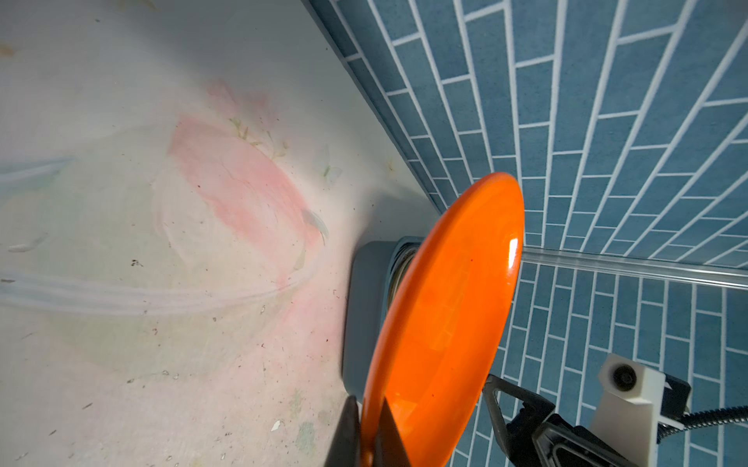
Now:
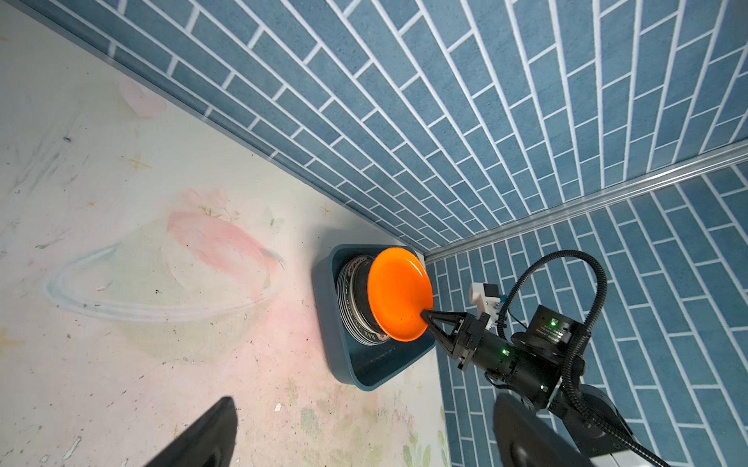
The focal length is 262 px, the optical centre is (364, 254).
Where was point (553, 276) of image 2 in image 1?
[593, 330]
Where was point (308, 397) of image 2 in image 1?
[311, 409]
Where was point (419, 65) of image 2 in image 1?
[703, 8]
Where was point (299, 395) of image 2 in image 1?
[302, 408]
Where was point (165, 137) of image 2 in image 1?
out of view
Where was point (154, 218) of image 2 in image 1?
[146, 121]
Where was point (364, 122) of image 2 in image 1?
[517, 68]
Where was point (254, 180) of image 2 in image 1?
[319, 96]
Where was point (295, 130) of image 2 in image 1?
[406, 34]
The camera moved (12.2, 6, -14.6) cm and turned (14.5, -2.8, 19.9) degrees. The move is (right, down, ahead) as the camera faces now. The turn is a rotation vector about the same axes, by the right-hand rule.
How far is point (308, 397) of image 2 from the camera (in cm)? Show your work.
Same point in image 1: (311, 409)
Lens distortion: small, but non-square pixels can throw off triangulation
Depth: about 43.4 cm
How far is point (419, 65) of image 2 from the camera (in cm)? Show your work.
Same point in image 1: (703, 8)
Lens distortion: small, but non-square pixels can throw off triangulation
Depth: about 38.7 cm
